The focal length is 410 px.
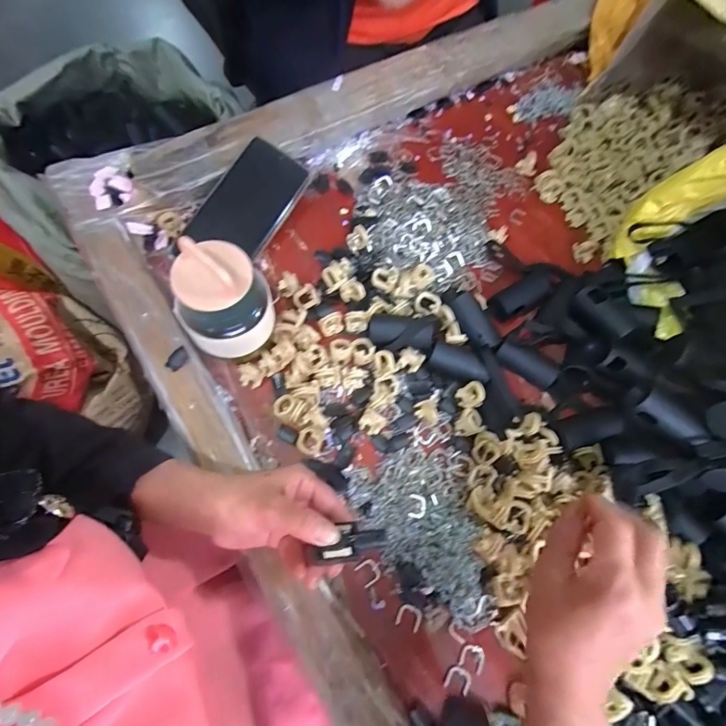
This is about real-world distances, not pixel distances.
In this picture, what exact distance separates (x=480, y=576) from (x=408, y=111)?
52.7 centimetres

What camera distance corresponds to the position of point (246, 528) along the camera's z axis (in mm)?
289

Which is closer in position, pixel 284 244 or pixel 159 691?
pixel 159 691

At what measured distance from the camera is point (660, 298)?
0.418 metres

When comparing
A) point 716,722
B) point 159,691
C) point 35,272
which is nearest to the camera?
point 159,691

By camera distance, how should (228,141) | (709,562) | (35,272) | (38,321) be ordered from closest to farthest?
(709,562) → (228,141) → (38,321) → (35,272)

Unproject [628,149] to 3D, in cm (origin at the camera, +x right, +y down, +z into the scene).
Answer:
(31.9, -25.7, 48.9)

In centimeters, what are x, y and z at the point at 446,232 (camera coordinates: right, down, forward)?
(9.3, -14.5, 45.3)

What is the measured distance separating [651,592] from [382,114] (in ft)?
1.721

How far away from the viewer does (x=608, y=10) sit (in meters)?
0.551

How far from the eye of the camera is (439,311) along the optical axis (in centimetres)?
43.1

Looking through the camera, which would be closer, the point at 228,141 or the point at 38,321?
the point at 228,141

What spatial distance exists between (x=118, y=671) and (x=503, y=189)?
551 mm

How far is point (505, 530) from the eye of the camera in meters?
0.353

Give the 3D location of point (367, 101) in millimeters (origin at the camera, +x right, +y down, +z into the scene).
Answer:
(5, -309, 480)

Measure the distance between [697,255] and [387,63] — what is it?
1.353ft

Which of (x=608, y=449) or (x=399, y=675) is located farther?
(x=608, y=449)

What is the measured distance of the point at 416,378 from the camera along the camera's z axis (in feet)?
1.336

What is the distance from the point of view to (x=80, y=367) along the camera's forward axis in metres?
0.755

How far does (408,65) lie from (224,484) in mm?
521

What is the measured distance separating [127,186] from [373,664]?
1.676ft

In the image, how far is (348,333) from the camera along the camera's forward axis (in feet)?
1.378

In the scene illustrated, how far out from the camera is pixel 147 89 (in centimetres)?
76.7
